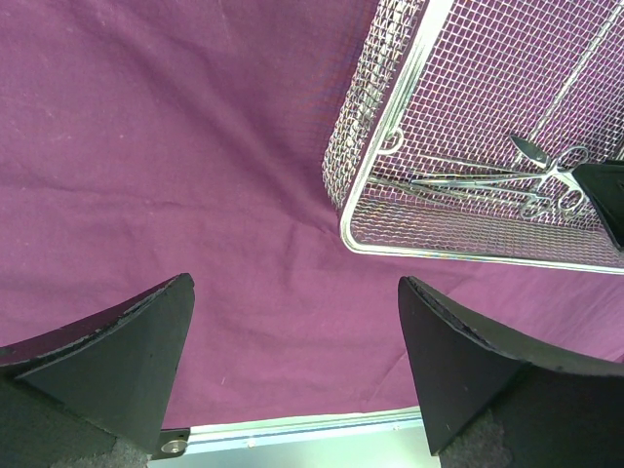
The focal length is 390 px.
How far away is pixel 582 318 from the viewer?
0.55m

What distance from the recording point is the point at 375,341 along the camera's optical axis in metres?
0.44

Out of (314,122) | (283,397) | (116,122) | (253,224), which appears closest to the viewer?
(116,122)

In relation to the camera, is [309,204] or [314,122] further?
[309,204]

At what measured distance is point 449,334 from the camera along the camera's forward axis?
95 mm

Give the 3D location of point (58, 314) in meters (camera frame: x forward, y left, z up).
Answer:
(0.292, 0.193, -0.058)

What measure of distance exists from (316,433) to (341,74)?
0.49 metres

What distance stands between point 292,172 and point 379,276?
0.487 feet

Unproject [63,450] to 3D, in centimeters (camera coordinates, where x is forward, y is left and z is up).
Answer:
(7.3, 4.8, -4.1)

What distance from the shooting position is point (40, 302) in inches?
11.05

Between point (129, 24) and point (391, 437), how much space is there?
0.67 m

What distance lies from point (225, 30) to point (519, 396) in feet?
0.70

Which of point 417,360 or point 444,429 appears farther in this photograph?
point 417,360

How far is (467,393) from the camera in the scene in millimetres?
84

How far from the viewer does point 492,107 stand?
0.28 meters

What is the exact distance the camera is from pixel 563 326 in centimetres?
54.6

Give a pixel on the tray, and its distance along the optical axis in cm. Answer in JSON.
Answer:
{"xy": [458, 219], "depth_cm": 32.1}

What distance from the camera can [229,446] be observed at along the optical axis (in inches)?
19.85
